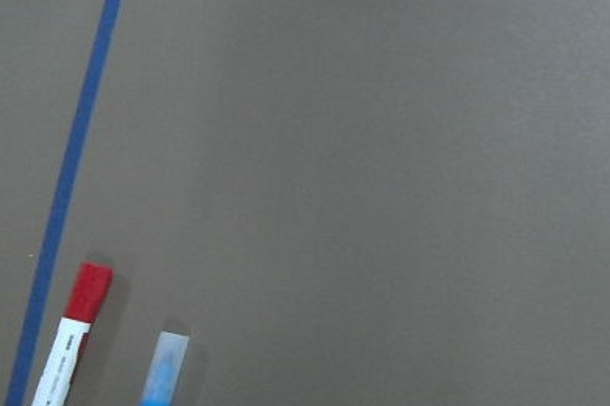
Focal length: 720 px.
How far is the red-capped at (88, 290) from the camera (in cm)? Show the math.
Actual span ≈ 3.0 cm
Edges: (79, 321), (97, 266)
Apparent span = √((97 - 79)² + (321 - 266)²) = 58 px
Depth = focal length · actual span / apparent span = 720 · 3.0 / 58 = 37.2 cm
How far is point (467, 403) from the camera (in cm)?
36.3
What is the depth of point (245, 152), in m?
0.406
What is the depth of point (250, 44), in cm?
42.0
